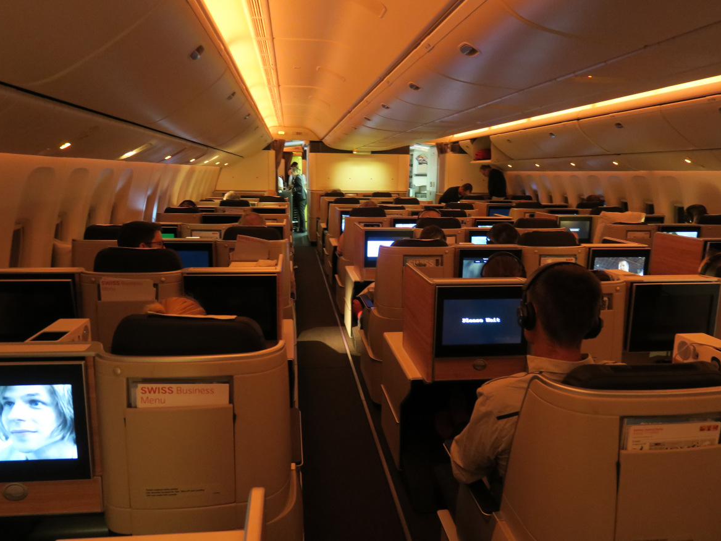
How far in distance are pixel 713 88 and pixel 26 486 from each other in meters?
8.51

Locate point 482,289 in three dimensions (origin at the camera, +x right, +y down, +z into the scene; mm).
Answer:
(784, 120, 3422)

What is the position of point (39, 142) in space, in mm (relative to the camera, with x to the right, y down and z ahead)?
(-2780, -1108, 4608)

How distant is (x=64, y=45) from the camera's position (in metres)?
2.91

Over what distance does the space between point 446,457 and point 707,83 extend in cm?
658

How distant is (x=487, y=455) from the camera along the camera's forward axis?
2.17 m

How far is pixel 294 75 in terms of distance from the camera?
32.2 ft

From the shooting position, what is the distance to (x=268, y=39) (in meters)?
7.37

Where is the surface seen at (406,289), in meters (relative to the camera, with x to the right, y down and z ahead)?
(0.35, 0.14, 4.04)

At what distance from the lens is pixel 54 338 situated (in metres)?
2.31

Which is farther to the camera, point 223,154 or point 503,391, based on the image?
point 223,154

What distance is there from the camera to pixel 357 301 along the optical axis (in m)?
6.44

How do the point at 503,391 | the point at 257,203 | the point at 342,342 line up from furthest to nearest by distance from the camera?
the point at 257,203, the point at 342,342, the point at 503,391

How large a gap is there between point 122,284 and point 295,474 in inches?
82.9

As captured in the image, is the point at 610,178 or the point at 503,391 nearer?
the point at 503,391

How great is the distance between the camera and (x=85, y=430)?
1792mm

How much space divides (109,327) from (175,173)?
428 inches

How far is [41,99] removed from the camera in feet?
12.0

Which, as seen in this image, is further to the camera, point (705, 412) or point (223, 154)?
point (223, 154)

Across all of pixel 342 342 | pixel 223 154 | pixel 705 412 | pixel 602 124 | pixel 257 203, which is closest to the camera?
pixel 705 412

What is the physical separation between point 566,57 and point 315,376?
12.8 feet

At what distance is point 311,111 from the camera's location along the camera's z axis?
15.1 m

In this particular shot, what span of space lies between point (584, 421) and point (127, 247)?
3.72 metres
